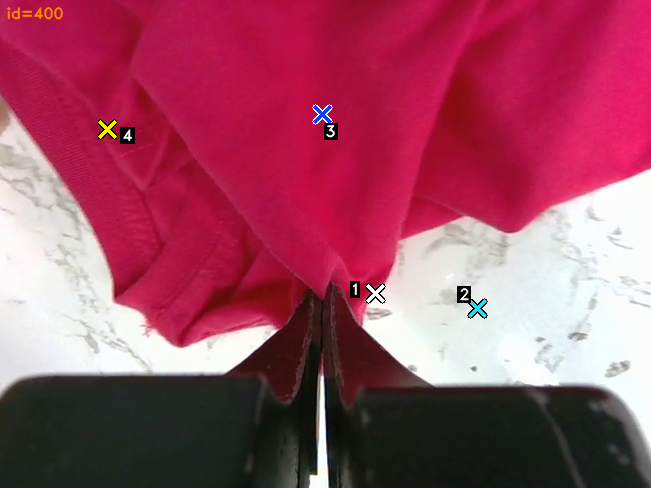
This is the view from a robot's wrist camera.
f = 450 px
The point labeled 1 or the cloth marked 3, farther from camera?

the point labeled 1

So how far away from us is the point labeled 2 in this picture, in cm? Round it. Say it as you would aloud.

eighteen centimetres

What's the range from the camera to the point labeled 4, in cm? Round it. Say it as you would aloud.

fifteen centimetres

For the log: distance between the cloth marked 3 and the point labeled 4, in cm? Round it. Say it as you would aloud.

eight centimetres

